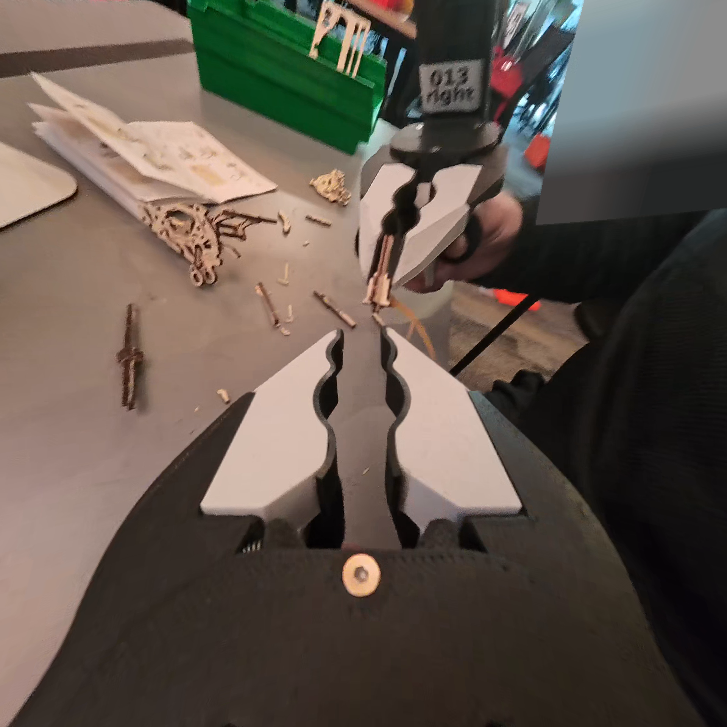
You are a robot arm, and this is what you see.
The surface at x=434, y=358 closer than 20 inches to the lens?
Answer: yes
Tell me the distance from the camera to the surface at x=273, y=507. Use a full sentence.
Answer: The camera depth at the surface at x=273, y=507 is 2.5 inches.
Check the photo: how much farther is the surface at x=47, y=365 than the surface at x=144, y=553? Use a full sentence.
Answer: Along the optical axis, the surface at x=47, y=365 is offset behind the surface at x=144, y=553 by 5.5 inches.
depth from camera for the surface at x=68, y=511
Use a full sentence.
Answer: The depth of the surface at x=68, y=511 is 6.3 inches.
